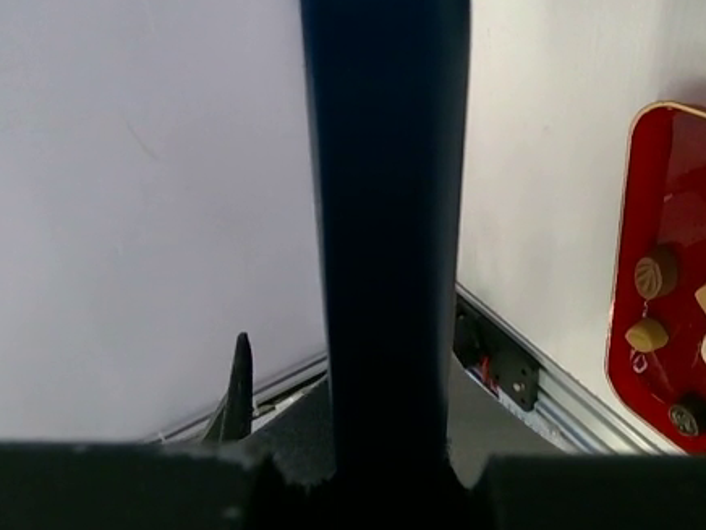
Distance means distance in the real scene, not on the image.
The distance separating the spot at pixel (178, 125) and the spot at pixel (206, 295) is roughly 241 mm.
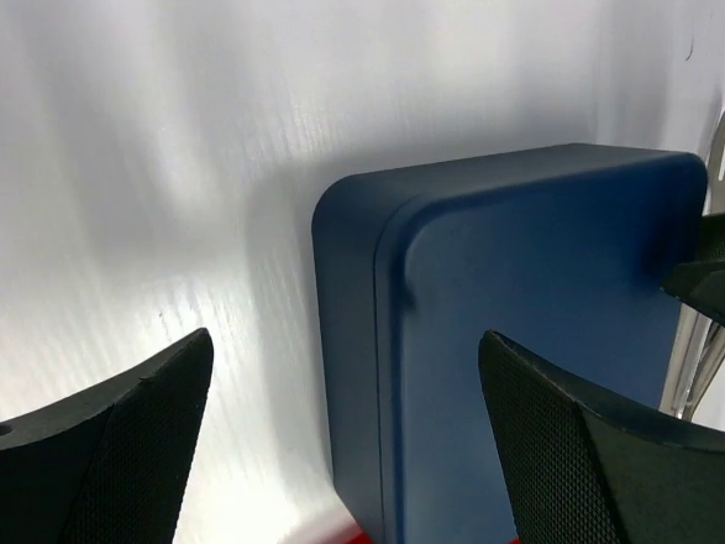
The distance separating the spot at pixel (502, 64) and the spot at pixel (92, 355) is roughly 219 mm.
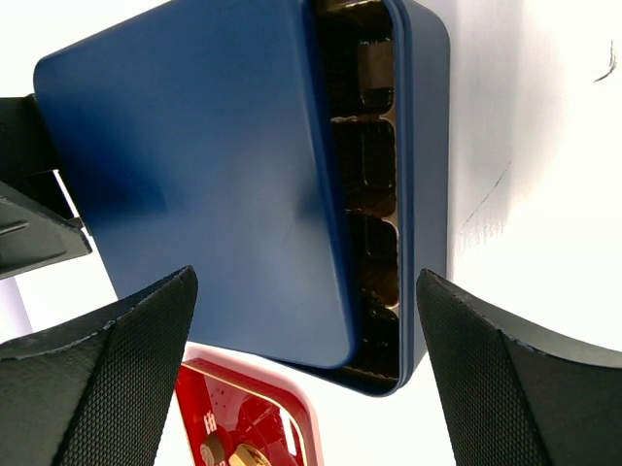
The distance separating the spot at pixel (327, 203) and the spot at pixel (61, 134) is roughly 177 mm.
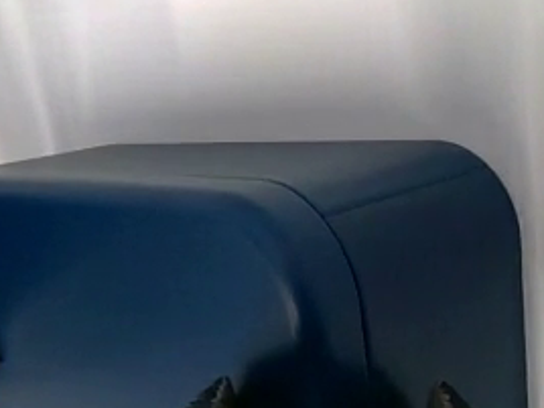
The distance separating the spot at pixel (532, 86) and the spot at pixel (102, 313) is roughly 105 mm.
